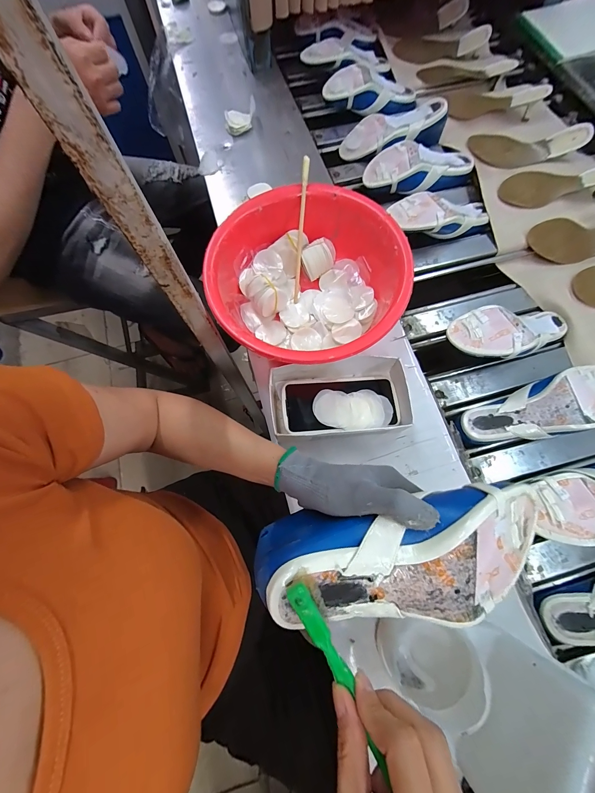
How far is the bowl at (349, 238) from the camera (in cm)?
45.9
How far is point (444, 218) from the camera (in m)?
0.546
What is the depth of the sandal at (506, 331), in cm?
48.6
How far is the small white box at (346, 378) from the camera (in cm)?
44.3
